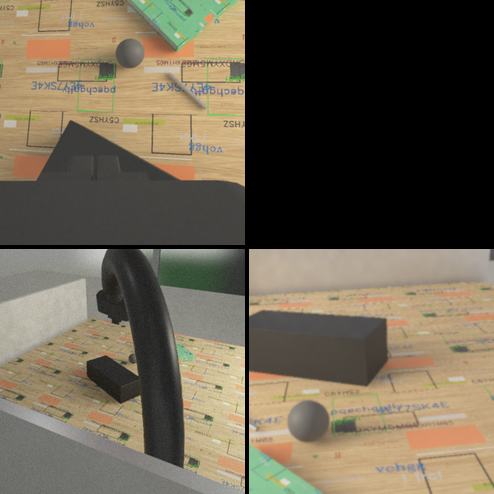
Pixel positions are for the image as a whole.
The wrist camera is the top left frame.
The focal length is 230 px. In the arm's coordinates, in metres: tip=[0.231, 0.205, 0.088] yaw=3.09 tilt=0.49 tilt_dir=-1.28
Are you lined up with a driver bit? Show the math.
Driver bit: pixel (187, 90)
Spot straight below the gripper: (117, 156)
Gap right in the picture: about 0.097 m
Gap up in the picture: about 0.093 m
Picture right, in the arm's axes = (cos(yaw), sin(yaw)) = (cos(3.09), sin(3.09)) = (-0.999, 0.052)
Picture up, in the arm's axes = (-sin(yaw), cos(yaw)) = (-0.052, -0.999)
Move = gap right * picture right + gap up * picture up = 0.097 * (-0.999, 0.052) + 0.093 * (-0.052, -0.999) = (-0.102, -0.088) m
New position = tip + move = (0.231, 0.205) + (-0.102, -0.088) = (0.129, 0.117) m
Length of the move = sqrt((-0.102)^2 + (-0.088)^2) = 0.135 m
Lined up (within 0.02 m)? 0.135 >= 0.02, so no
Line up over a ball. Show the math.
Ball: pixel (129, 53)
Spot straight below the gripper: (117, 156)
Gap right in the picture: about 0.017 m
Gap up in the picture: about 0.140 m
Picture right, in the arm's axes = (cos(yaw), sin(yaw)) = (cos(3.09), sin(3.09)) = (-0.999, 0.052)
Picture up, in the arm's axes = (-sin(yaw), cos(yaw)) = (-0.052, -0.999)
Move = gap right * picture right + gap up * picture up = 0.017 * (-0.999, 0.052) + 0.140 * (-0.052, -0.999) = (-0.024, -0.139) m
New position = tip + move = (0.231, 0.205) + (-0.024, -0.139) = (0.207, 0.066) m
Length of the move = sqrt((-0.024)^2 + (-0.139)^2) = 0.141 m
Lined up to begin with (within 0.02 m)? 0.141 >= 0.02, so no
